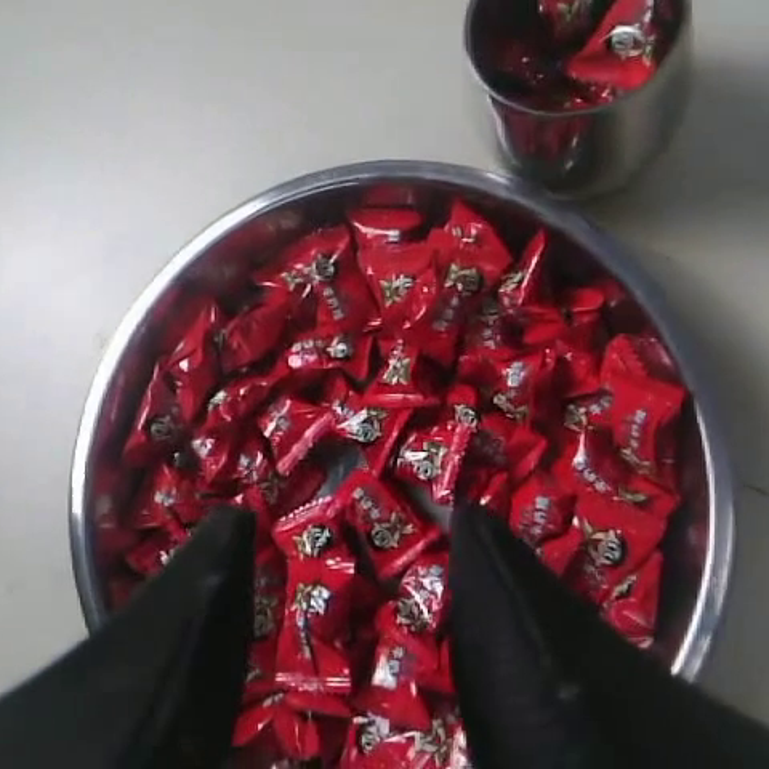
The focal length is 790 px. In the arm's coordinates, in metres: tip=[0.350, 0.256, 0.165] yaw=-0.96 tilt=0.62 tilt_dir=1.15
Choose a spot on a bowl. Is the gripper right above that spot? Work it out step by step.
Bowl: at (228, 249)
Where the gripper would land: (517, 517)
Offset right in the image ≈ -0.109 m
Offset up in the image ≈ 0.103 m
Image right, in the arm's axes = (cos(yaw), sin(yaw)) = (cos(-0.96), sin(-0.96)) = (0.574, -0.819)
Image up, in the arm's axes = (-sin(yaw), cos(yaw)) = (0.819, 0.574)
Move = offset right * image right + offset up * image up = -0.109 * (0.574, -0.819) + 0.103 * (0.819, 0.574) = (0.022, 0.148) m
Target = tip + move = (0.350, 0.256) + (0.022, 0.148) = (0.372, 0.404) m
Distance to move = sqrt(0.022^2 + 0.148^2) = 0.150 m
Lined up (within 0.02 m)? 0.150 >= 0.02, so no
